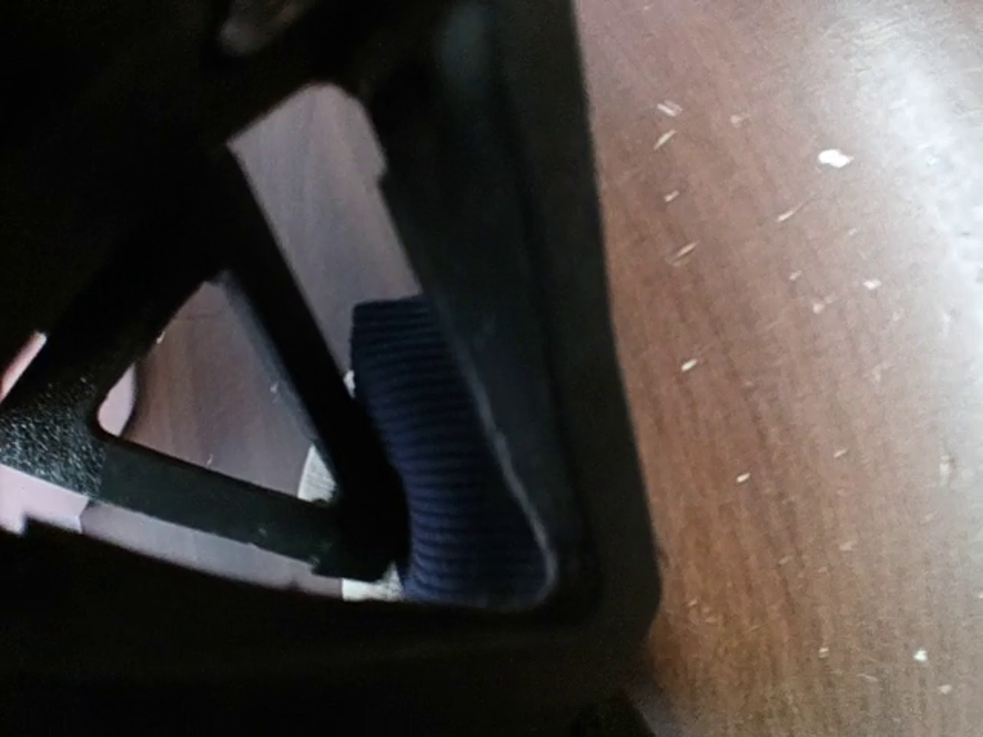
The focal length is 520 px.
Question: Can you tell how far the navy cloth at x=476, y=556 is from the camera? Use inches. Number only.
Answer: 3

